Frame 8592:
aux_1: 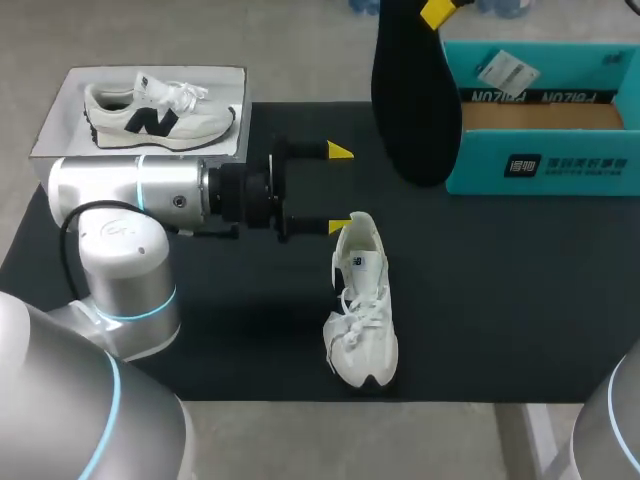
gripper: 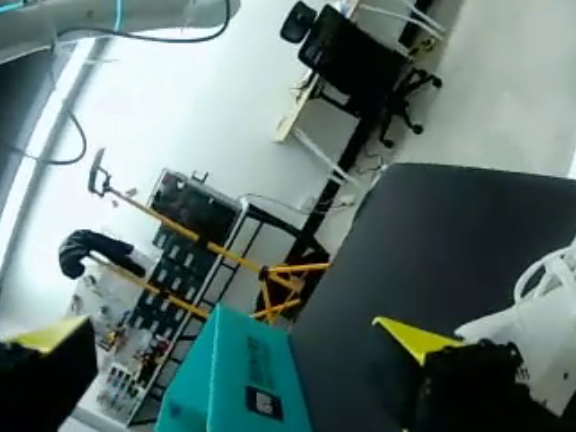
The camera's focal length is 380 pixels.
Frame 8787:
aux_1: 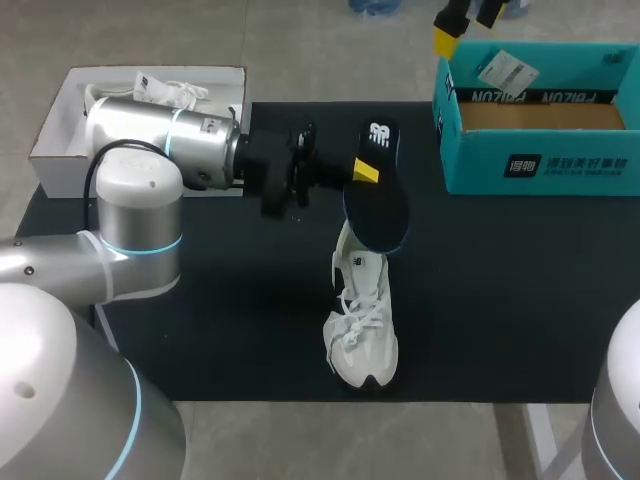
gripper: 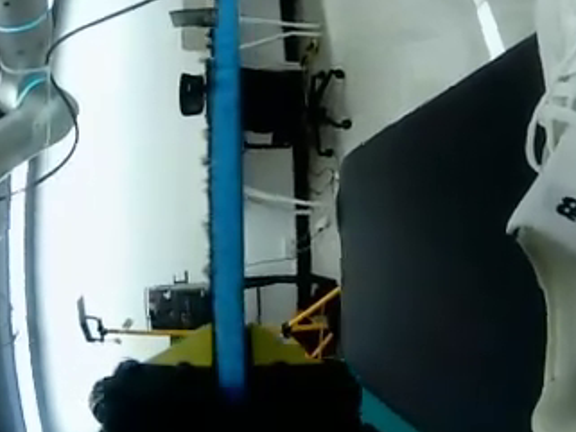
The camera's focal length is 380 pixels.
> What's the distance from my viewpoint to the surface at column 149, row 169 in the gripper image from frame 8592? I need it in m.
3.04
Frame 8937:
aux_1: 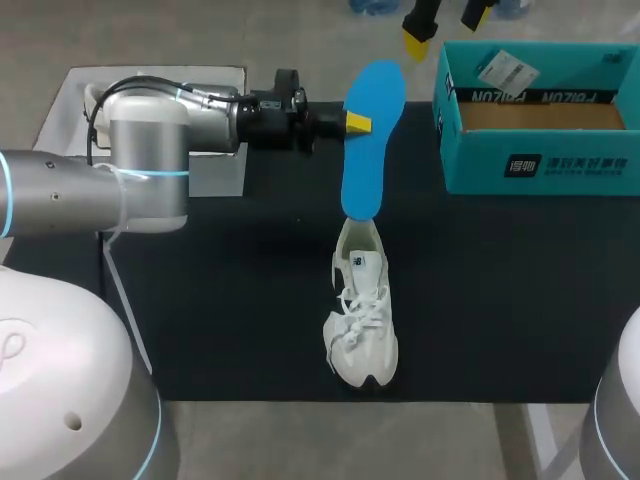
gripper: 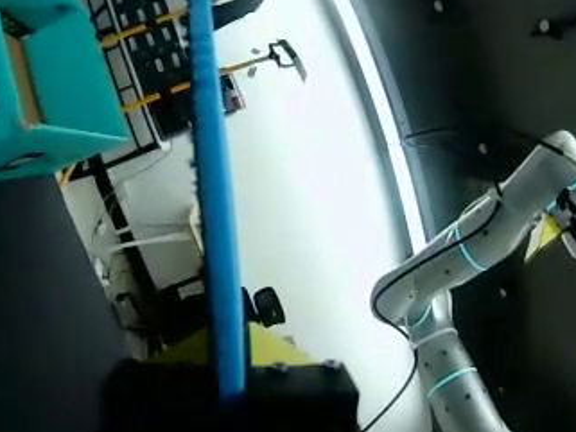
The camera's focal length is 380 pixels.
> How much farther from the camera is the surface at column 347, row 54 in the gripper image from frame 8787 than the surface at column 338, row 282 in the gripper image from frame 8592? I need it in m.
1.71
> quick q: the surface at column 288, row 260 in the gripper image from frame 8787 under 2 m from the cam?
No.
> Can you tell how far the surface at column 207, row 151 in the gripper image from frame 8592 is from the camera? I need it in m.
3.08
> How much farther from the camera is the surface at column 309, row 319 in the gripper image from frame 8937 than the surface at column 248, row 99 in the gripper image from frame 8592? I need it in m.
0.47
